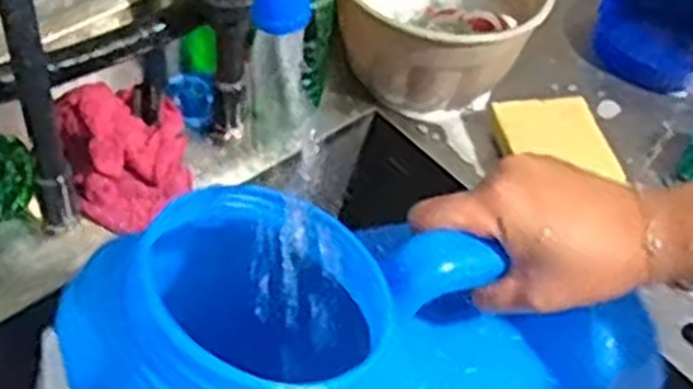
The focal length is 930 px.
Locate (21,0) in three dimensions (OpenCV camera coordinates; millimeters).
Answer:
(-180, -107, 512)

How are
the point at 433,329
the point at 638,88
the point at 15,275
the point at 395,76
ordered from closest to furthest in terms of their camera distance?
the point at 433,329, the point at 15,275, the point at 395,76, the point at 638,88

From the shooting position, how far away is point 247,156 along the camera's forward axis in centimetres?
75.0

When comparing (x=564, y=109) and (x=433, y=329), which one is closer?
(x=433, y=329)

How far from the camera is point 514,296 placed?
1.522 feet

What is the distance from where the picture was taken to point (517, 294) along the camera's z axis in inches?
18.19

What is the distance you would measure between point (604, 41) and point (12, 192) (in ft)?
1.648

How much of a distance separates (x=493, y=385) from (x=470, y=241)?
3.52 inches

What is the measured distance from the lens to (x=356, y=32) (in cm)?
72.2

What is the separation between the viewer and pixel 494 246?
18.08 inches

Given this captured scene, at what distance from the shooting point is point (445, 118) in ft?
2.500

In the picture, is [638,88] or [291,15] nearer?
[291,15]

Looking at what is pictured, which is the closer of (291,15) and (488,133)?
(291,15)

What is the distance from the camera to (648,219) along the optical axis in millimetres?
441

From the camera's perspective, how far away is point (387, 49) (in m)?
0.709

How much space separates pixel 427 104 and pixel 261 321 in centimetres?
37.0

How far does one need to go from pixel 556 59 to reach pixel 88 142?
0.415 m

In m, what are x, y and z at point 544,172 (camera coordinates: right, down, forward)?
(0.098, -0.011, 0.468)

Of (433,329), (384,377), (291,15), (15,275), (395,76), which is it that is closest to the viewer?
(291,15)

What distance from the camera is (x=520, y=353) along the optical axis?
1.672 ft

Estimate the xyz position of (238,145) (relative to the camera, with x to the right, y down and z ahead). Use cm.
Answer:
(-8.6, -3.9, 74.7)

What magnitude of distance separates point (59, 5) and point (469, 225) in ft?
1.614

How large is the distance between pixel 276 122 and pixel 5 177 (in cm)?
21.8
